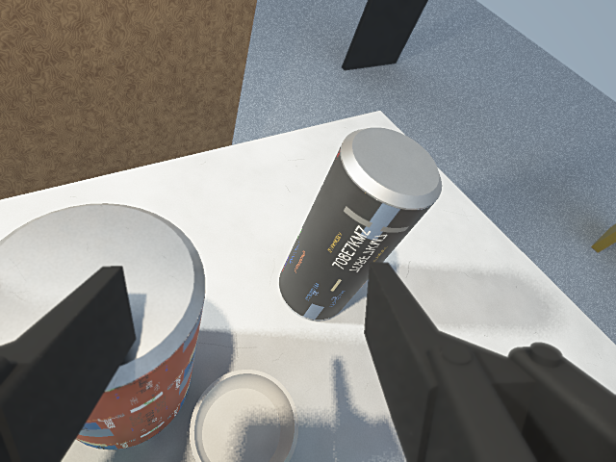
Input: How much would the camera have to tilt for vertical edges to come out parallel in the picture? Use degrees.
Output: 50 deg
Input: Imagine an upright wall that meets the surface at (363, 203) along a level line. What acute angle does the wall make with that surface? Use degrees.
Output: 0 deg
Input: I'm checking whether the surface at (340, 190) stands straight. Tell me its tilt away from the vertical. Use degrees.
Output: 0 deg
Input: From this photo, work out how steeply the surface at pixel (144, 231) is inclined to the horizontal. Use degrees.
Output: 0 deg
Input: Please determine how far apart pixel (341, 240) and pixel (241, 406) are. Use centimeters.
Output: 11.4 cm
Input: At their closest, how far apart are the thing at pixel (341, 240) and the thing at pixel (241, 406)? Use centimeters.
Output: 5.0 cm
